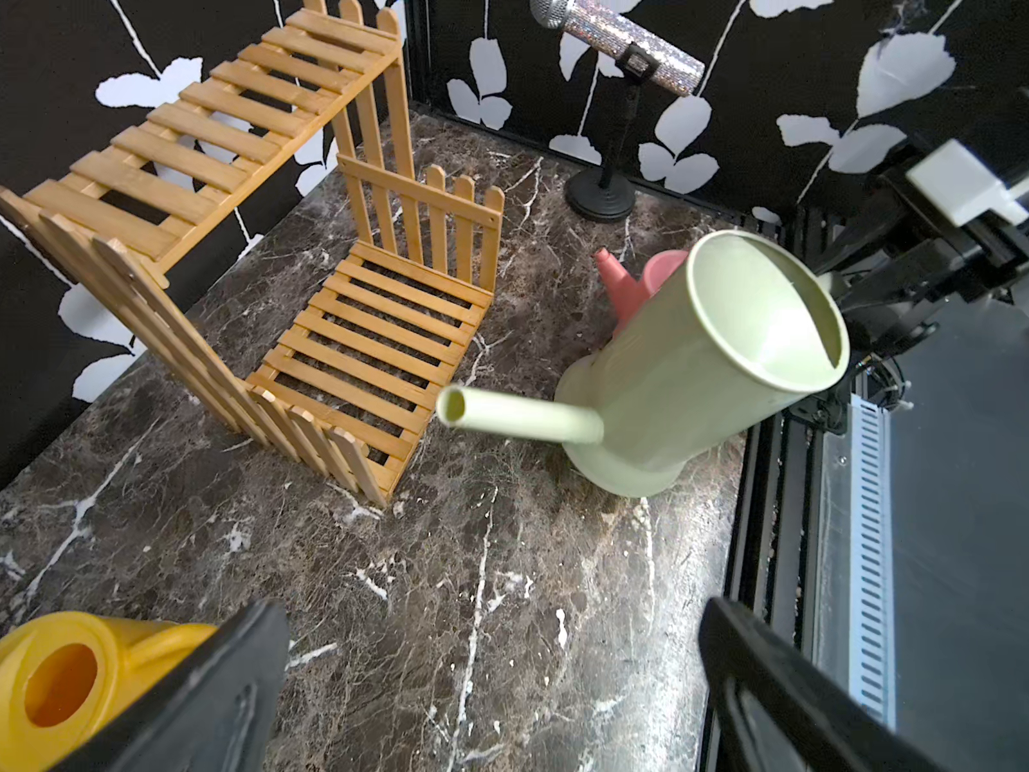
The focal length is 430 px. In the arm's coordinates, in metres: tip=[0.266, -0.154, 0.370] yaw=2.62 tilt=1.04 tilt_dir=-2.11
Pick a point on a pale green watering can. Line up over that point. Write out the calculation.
Pale green watering can: at (735, 341)
Going straight down, the gripper lands at: (481, 655)
Error right in the image ≈ 0.139 m
Error up in the image ≈ 0.137 m
Image right, in the arm's axes = (cos(yaw), sin(yaw)) = (cos(2.62), sin(2.62)) = (-0.867, 0.498)
Image up, in the arm's axes = (-sin(yaw), cos(yaw)) = (-0.498, -0.867)
Move = error right × image right + error up × image up = 0.139 × (-0.867, 0.498) + 0.137 × (-0.498, -0.867) = (-0.189, -0.050) m
Goal = tip + move = (0.266, -0.154) + (-0.189, -0.050) = (0.077, -0.204) m
Length of the move = √((-0.189)² + (-0.050)²) = 0.196 m
Lined up already (within 0.02 m)? 0.196 ≥ 0.02, so no
